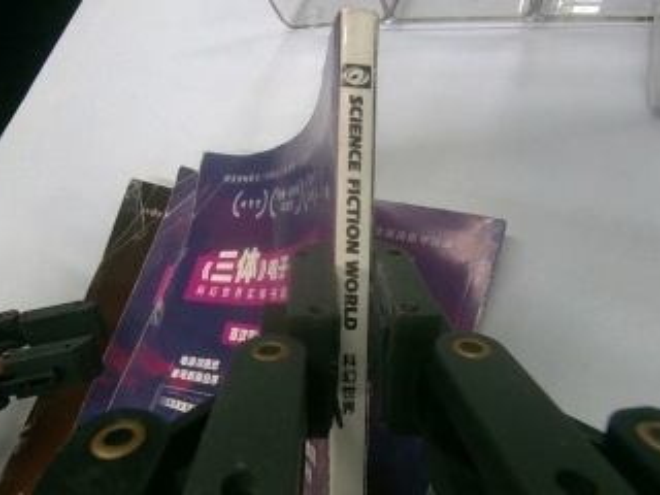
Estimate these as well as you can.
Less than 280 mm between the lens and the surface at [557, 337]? Yes
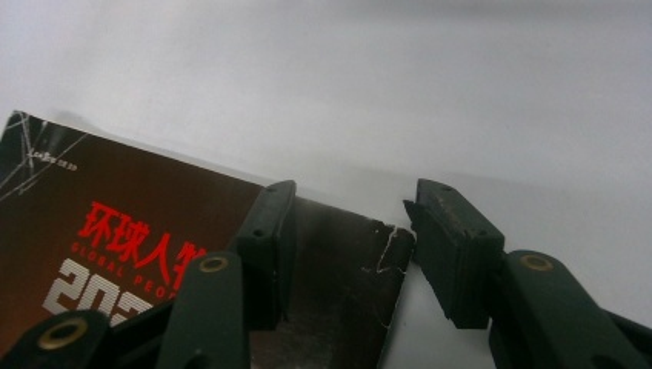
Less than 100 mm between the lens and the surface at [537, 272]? Yes
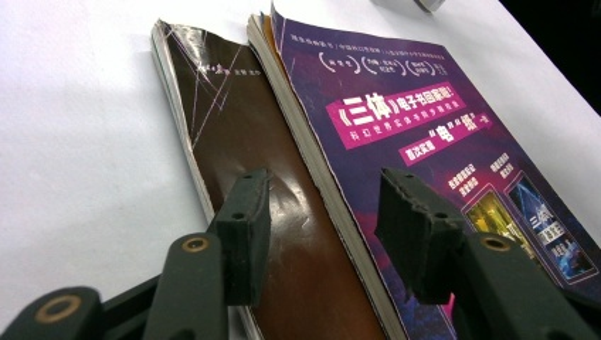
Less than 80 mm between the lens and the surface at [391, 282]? No
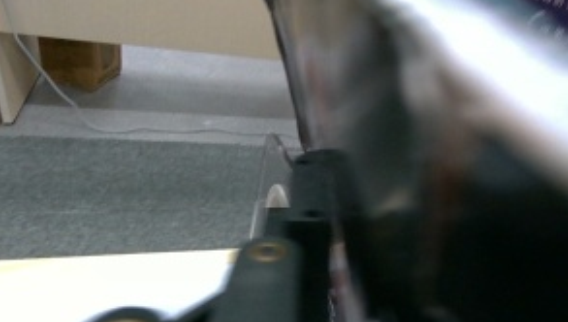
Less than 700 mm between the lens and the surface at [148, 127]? No
